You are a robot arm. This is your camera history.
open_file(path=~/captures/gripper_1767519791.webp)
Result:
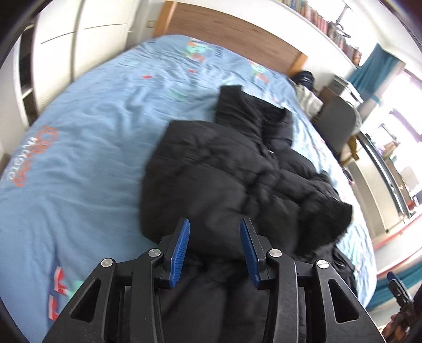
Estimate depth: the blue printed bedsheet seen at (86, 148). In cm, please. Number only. 27.5
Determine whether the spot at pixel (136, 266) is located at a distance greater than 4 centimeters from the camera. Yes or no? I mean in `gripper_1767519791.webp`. Yes.
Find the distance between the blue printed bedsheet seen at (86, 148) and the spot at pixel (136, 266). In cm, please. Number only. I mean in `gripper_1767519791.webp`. 34.3
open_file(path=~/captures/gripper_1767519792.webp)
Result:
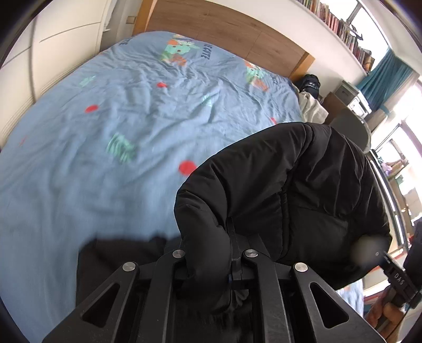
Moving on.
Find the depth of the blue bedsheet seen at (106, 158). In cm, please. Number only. 29.5
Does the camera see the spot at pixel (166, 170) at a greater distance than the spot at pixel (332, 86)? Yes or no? No.
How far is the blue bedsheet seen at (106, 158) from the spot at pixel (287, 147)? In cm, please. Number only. 34.2
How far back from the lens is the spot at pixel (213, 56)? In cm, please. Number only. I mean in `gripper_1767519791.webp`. 99.9
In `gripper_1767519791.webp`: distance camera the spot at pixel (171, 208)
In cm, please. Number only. 20.3
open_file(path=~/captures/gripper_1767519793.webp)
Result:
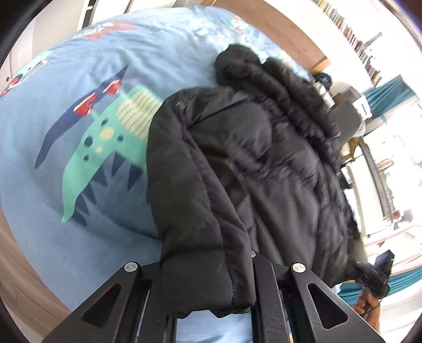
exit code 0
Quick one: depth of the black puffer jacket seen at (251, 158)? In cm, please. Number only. 19.4
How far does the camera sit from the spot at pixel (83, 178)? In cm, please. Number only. 13.3
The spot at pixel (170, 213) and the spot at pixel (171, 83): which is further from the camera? spot at pixel (171, 83)
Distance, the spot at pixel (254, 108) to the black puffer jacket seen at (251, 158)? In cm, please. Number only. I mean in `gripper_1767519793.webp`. 10.9
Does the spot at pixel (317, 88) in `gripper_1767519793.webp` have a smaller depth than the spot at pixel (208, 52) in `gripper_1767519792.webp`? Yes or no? No.
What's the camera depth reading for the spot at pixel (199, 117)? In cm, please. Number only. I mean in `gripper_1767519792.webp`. 49.9
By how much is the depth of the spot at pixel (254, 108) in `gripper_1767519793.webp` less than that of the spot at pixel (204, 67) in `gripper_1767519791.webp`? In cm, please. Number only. 60.7
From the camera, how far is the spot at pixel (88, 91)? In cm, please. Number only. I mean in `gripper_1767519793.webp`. 16.6
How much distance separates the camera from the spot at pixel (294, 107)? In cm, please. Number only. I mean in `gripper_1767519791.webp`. 105.7
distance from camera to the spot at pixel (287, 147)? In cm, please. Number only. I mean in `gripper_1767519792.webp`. 12.0
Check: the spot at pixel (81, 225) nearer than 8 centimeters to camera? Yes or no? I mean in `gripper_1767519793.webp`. No.
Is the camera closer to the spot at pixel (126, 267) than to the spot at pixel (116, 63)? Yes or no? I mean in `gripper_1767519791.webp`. Yes.
